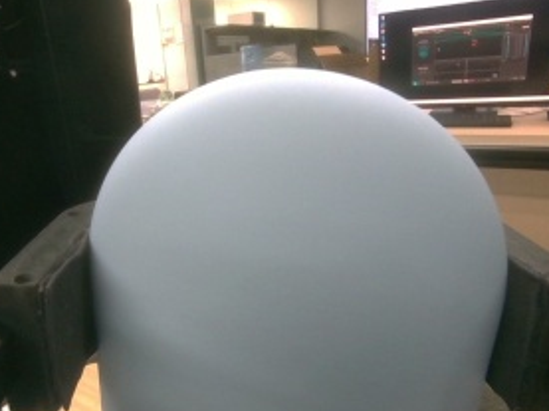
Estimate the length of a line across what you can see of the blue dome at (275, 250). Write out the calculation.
True span ≈ 7.2 cm
Edge pixels: (94, 250), (506, 250)
Span in pixels = 506 - 94 = 412 px
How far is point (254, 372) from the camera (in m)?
0.067
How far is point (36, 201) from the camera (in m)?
1.337
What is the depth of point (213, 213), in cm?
6.9
